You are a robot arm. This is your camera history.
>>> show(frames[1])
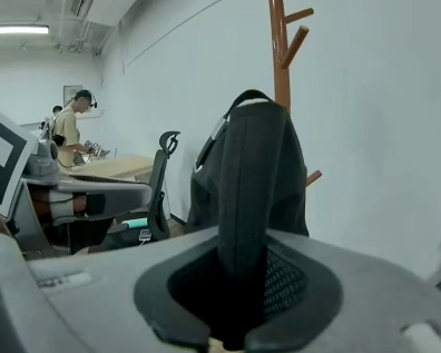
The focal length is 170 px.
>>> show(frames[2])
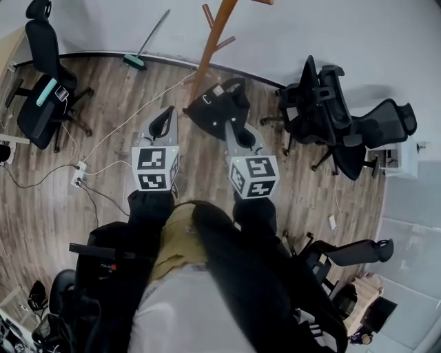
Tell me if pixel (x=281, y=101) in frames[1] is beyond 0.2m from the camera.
Yes.

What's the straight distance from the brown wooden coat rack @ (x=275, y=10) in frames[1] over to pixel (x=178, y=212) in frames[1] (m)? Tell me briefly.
About 2.068m apart.

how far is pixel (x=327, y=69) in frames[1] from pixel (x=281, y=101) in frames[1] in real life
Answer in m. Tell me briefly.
Straight line: 0.646m.

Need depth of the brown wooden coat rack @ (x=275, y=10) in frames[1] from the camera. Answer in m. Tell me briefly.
Its depth is about 0.224m.

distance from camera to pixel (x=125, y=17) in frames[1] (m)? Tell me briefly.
Estimated at 1.897m.

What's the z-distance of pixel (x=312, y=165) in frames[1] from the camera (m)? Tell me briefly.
Close to 0.839m.

